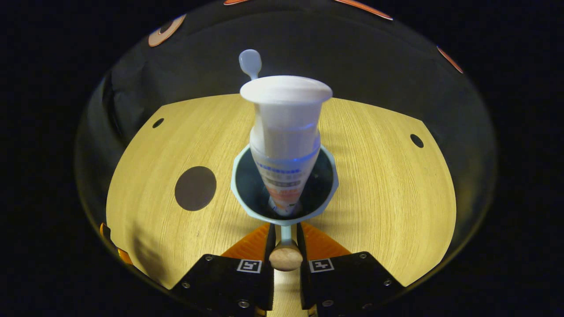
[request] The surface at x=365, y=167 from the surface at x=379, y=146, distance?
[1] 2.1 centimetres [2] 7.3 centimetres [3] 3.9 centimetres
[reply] [2]
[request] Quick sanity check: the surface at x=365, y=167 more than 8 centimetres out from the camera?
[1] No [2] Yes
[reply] [2]
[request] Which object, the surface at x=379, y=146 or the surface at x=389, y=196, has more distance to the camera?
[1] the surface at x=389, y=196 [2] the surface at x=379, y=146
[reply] [2]
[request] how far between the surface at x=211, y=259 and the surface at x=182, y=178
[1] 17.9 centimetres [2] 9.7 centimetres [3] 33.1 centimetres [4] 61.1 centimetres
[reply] [1]
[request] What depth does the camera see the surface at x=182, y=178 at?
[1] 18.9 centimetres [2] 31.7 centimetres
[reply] [1]
